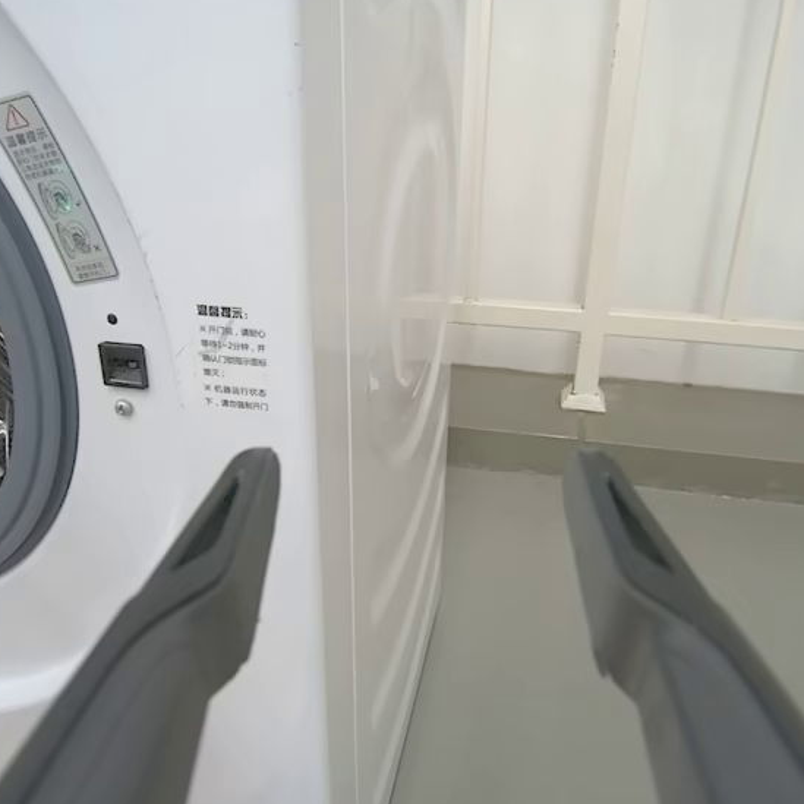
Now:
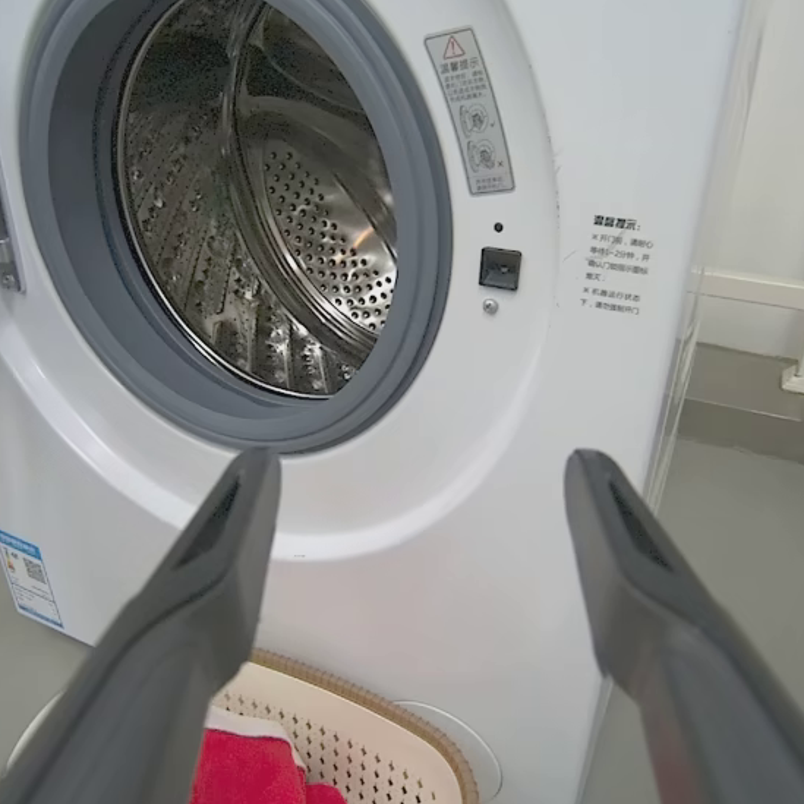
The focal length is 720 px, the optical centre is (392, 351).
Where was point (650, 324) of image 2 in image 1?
[283, 419]
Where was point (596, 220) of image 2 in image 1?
[200, 310]
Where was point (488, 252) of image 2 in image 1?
[107, 347]
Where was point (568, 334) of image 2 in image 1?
[199, 438]
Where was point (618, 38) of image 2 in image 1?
[177, 105]
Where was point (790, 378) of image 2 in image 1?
[567, 396]
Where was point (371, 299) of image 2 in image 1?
hidden
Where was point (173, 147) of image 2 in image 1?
out of view
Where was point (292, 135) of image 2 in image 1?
out of view
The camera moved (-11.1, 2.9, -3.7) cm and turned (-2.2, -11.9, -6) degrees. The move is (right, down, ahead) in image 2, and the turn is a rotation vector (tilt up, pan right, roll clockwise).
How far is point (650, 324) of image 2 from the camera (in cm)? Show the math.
Same point in image 1: (283, 419)
Lens distortion: small
Corrected for the turn = (283, 419) rotated by (2.2, 11.9, 6) degrees = (428, 387)
Shift in x = 428 - 650 = -222 px
Pixels from centre = 428 - 392 = 36 px
Depth = (focal length * move right - pixels from centre * move ahead) / shift = (720 * (-11.1) - 36 * (-3.7)) / (-222) = (-7992 - (-133.2)) / (-222) = -7858.8 / (-222) = 35.4 cm
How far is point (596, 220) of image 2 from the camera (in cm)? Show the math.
Same point in image 1: (200, 310)
Lens distortion: small
Corrected for the turn = (200, 310) rotated by (2.2, 11.9, 6) degrees = (360, 272)
Shift in x = 360 - 596 = -236 px
Pixels from centre = 360 - 392 = -32 px
Depth = (focal length * move right - pixels from centre * move ahead) / shift = (720 * (-11.1) - (-32) * (-3.7)) / (-236) = (-7992 - 118.4) / (-236) = -8110.4 / (-236) = 34.4 cm
